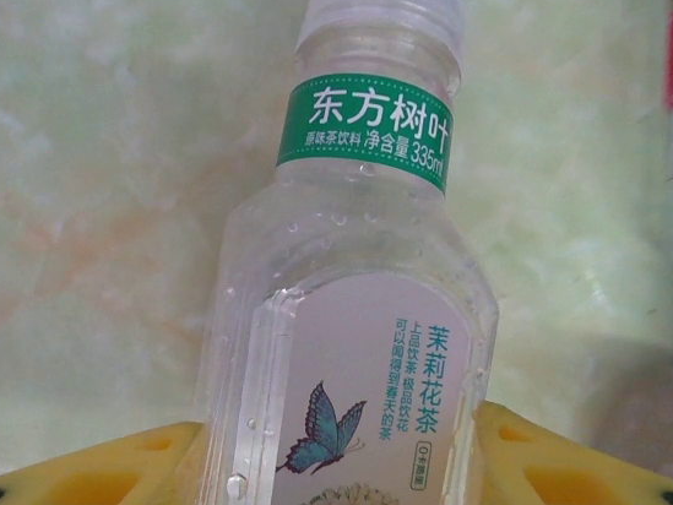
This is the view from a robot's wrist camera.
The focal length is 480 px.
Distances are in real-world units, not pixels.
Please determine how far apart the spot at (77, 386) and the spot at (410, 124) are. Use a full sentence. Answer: The estimated distance from the spot at (410, 124) to the spot at (77, 386) is 112 mm.
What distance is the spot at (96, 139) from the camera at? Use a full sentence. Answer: By my estimate, the spot at (96, 139) is 137 mm from the camera.
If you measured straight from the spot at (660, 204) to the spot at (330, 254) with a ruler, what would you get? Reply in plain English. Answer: Straight-line distance, the spot at (660, 204) to the spot at (330, 254): 130 mm.
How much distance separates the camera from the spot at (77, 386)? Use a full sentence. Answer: Relative to the camera, the spot at (77, 386) sits at a depth of 131 mm.
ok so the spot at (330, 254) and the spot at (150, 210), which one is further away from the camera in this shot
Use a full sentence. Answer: Comparing the spot at (330, 254) with the spot at (150, 210), the object at greater depth is the spot at (150, 210).
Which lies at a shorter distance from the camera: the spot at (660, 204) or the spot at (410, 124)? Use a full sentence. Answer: Of the spot at (660, 204) and the spot at (410, 124), the shallower in depth is the spot at (410, 124).
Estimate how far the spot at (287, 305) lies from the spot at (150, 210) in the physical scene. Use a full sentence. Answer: The spot at (150, 210) and the spot at (287, 305) sit about 78 mm from each other.
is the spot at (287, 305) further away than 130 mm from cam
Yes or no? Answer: no
